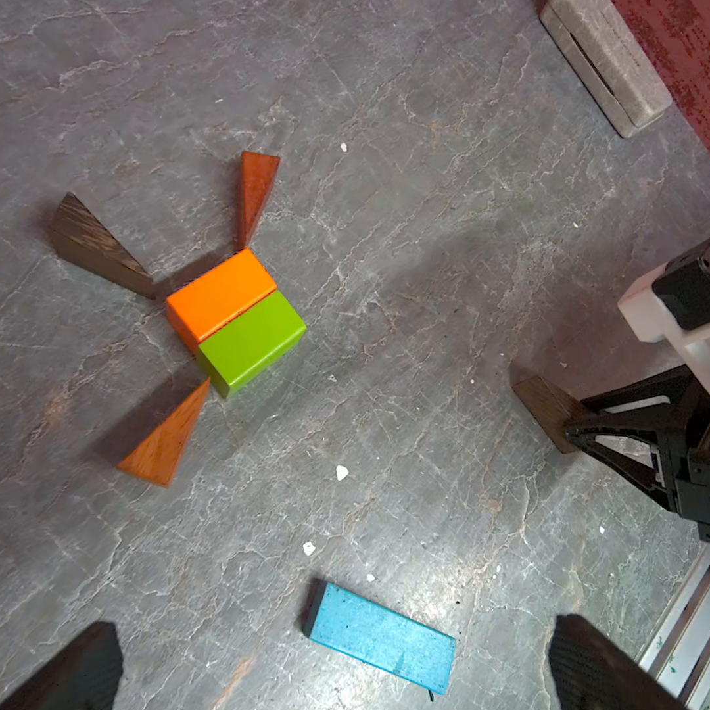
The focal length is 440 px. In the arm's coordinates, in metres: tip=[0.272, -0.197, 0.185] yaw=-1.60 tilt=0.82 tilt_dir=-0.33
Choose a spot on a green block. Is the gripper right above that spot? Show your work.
Green block: pixel (249, 336)
Going straight down, the gripper lands at: (241, 576)
Offset right in the image ≈ -0.007 m
Offset up in the image ≈ 0.126 m
Image right, in the arm's axes = (cos(yaw), sin(yaw)) = (cos(-1.60), sin(-1.60)) = (-0.029, -1.000)
Image up, in the arm's axes = (-sin(yaw), cos(yaw)) = (1.000, -0.029)
Move = offset right × image right + offset up × image up = -0.007 × (-0.029, -1.000) + 0.126 × (1.000, -0.029) = (0.126, 0.003) m
New position = tip + move = (0.272, -0.197) + (0.126, 0.003) = (0.398, -0.194) m
Distance to move = √(0.126² + 0.003²) = 0.126 m
Lined up (within 0.02 m)? 0.126 ≥ 0.02, so no
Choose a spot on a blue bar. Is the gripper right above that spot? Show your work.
Blue bar: pixel (379, 637)
Going straight down, the gripper lands at: (241, 576)
Offset right in the image ≈ 0.079 m
Offset up in the image ≈ -0.031 m
Image right, in the arm's axes = (cos(yaw), sin(yaw)) = (cos(-1.60), sin(-1.60)) = (-0.029, -1.000)
Image up, in the arm's axes = (-sin(yaw), cos(yaw)) = (1.000, -0.029)
Move = offset right × image right + offset up × image up = 0.079 × (-0.029, -1.000) + (-0.031) × (1.000, -0.029) = (-0.033, -0.078) m
New position = tip + move = (0.272, -0.197) + (-0.033, -0.078) = (0.239, -0.275) m
Distance to move = √((-0.033)² + (-0.078)²) = 0.085 m
Lined up (within 0.02 m)? 0.085 ≥ 0.02, so no
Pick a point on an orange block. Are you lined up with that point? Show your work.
Orange block: pixel (221, 295)
Going straight down, the gripper lands at: (241, 576)
Offset right in the image ≈ -0.024 m
Offset up in the image ≈ 0.147 m
Image right, in the arm's axes = (cos(yaw), sin(yaw)) = (cos(-1.60), sin(-1.60)) = (-0.029, -1.000)
Image up, in the arm's axes = (-sin(yaw), cos(yaw)) = (1.000, -0.029)
Move = offset right × image right + offset up × image up = -0.024 × (-0.029, -1.000) + 0.147 × (1.000, -0.029) = (0.148, 0.020) m
New position = tip + move = (0.272, -0.197) + (0.148, 0.020) = (0.420, -0.177) m
Distance to move = √(0.148² + 0.020²) = 0.149 m
Lined up (within 0.02 m)? 0.149 ≥ 0.02, so no
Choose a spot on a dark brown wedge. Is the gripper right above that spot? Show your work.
Dark brown wedge: pixel (93, 248)
Going straight down, the gripper lands at: (241, 576)
Offset right in the image ≈ -0.095 m
Offset up in the image ≈ 0.162 m
Image right, in the arm's axes = (cos(yaw), sin(yaw)) = (cos(-1.60), sin(-1.60)) = (-0.029, -1.000)
Image up, in the arm's axes = (-sin(yaw), cos(yaw)) = (1.000, -0.029)
Move = offset right × image right + offset up × image up = -0.095 × (-0.029, -1.000) + 0.162 × (1.000, -0.029) = (0.165, 0.090) m
New position = tip + move = (0.272, -0.197) + (0.165, 0.090) = (0.437, -0.107) m
Distance to move = √(0.165² + 0.090²) = 0.188 m
Lined up (within 0.02 m)? 0.188 ≥ 0.02, so no
